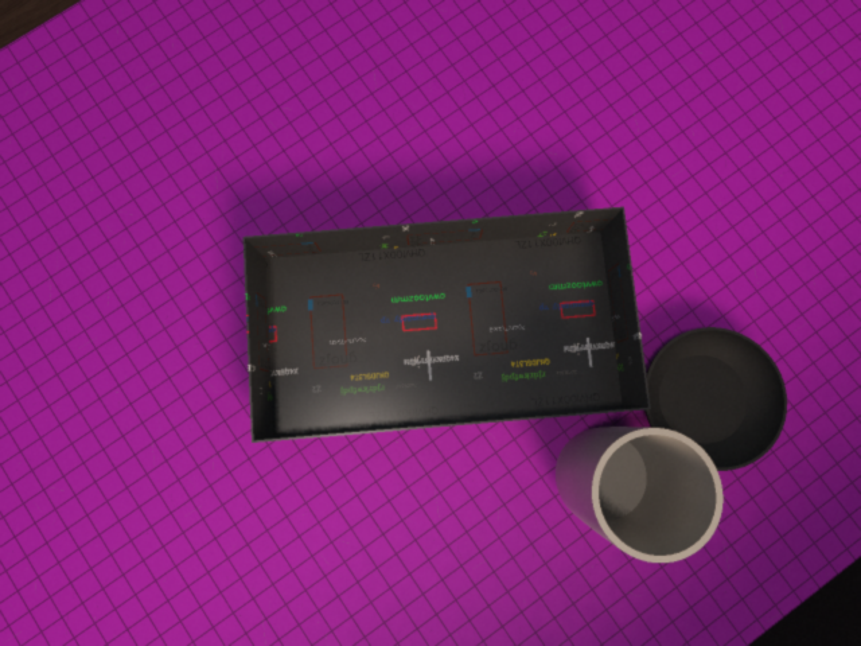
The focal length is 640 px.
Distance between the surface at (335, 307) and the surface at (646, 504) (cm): 32.2
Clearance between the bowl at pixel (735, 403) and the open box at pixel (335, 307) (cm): 0.8
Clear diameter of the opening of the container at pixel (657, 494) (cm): 8.0
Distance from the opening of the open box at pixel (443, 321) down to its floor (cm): 6.7
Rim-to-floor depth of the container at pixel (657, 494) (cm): 13.2
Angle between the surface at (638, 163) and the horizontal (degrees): 0
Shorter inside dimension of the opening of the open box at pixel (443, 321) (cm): 16.4
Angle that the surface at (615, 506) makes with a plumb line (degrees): 90
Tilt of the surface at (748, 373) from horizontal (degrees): 36
